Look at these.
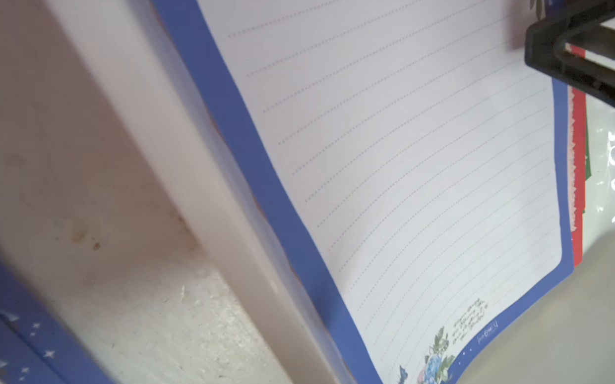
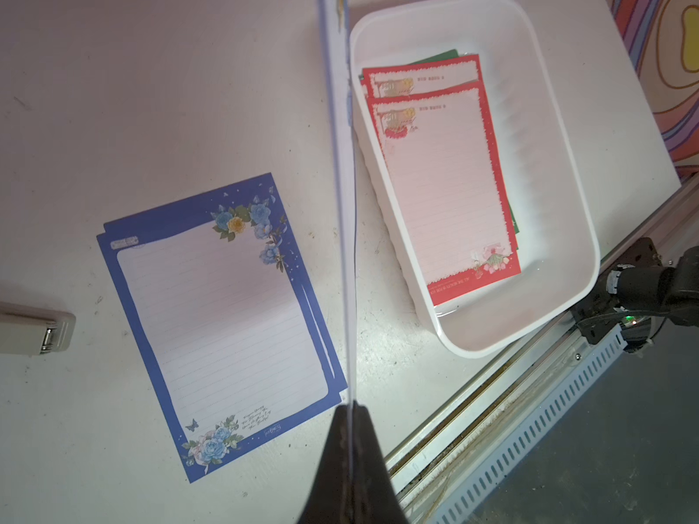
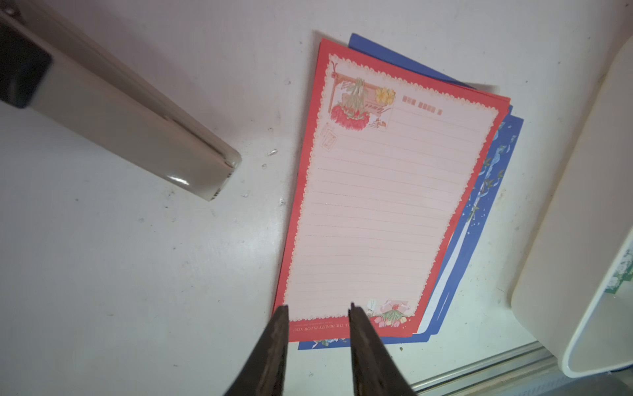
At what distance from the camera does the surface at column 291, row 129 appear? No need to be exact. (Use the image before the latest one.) 13 inches or so.
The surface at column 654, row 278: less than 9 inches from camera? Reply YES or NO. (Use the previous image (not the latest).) NO
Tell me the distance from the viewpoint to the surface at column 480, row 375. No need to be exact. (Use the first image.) Its depth is about 7 inches.
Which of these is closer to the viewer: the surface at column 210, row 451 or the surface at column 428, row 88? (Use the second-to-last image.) The surface at column 210, row 451 is in front.
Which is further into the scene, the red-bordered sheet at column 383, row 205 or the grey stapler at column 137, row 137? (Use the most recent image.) The red-bordered sheet is more distant.
